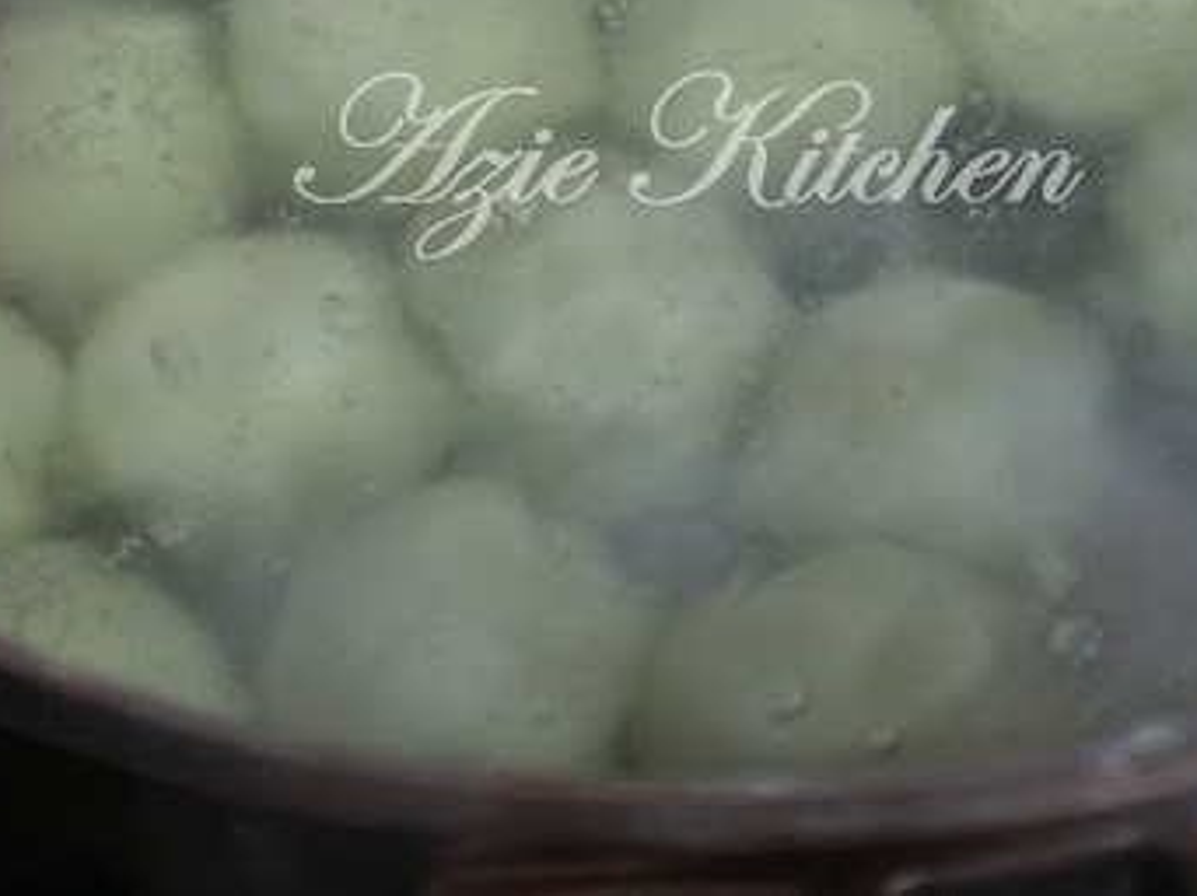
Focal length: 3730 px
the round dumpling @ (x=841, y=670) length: 34 mm
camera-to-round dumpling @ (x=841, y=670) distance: 303 mm
